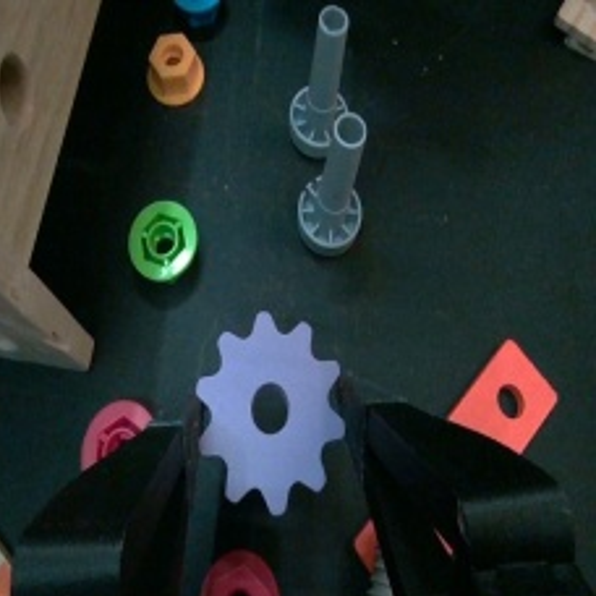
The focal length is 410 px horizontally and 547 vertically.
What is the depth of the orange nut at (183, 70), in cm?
24.4
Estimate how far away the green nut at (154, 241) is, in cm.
20.5
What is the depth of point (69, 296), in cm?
21.3
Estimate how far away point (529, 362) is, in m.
0.202
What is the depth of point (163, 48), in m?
0.240
